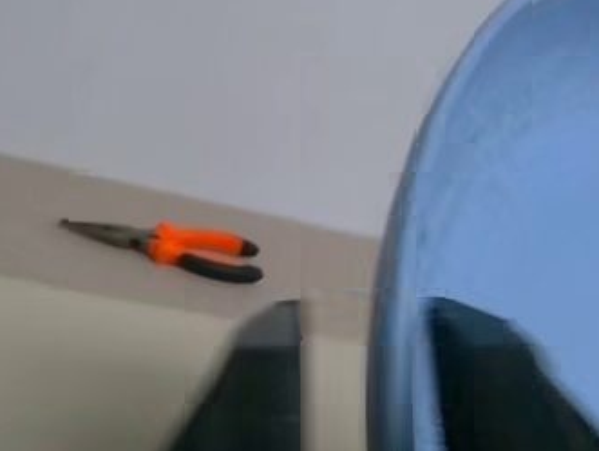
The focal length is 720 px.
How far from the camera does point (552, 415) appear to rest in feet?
0.230

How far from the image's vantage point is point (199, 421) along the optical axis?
7.1cm

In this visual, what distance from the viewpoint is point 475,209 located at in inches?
4.86

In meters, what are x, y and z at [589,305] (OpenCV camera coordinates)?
(0.057, 0.016, 0.139)

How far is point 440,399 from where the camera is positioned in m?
0.078

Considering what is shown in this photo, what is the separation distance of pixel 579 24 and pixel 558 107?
1.7 cm

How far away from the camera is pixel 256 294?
0.544 meters

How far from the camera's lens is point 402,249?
91 mm

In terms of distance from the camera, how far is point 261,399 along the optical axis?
73 millimetres

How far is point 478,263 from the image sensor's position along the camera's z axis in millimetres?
121

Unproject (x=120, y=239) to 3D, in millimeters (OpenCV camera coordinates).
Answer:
(-136, 11, 543)

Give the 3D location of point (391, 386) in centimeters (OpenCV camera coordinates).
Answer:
(1.1, 1.9, 8.4)

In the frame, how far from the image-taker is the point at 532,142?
137 mm
